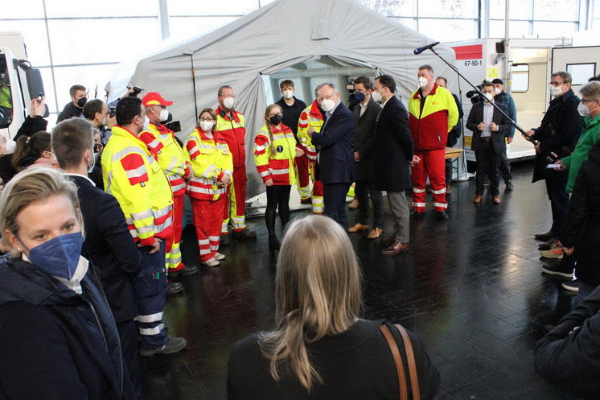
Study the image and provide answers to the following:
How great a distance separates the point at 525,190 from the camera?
8.36 meters

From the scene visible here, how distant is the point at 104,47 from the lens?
12373mm

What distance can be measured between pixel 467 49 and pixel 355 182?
4.49 m

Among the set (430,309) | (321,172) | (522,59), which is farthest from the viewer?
(522,59)

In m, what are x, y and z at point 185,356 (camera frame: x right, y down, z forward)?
(-0.84, 1.14, 3.70)

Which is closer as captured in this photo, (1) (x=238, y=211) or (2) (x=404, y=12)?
(1) (x=238, y=211)

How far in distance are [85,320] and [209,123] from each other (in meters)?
4.10

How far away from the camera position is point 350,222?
7110 mm

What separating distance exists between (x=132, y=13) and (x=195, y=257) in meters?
9.02

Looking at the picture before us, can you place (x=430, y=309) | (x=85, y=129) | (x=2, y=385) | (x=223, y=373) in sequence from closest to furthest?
1. (x=2, y=385)
2. (x=85, y=129)
3. (x=223, y=373)
4. (x=430, y=309)

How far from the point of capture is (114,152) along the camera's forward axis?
3388mm

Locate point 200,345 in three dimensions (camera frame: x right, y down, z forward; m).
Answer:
(-0.76, 1.11, 3.85)

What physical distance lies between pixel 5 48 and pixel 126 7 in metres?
6.29

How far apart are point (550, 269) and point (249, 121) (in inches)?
168

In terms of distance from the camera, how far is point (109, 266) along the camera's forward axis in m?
2.79

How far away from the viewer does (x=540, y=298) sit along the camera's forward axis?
439 cm

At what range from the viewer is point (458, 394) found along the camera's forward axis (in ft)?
10.1

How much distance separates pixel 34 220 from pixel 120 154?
194 cm

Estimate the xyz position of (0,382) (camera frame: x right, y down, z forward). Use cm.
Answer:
(-81, 49, 135)

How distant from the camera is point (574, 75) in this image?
10103 mm

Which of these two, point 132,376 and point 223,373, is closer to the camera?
point 132,376

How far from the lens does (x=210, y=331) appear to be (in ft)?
13.4

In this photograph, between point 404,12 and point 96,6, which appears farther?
point 404,12
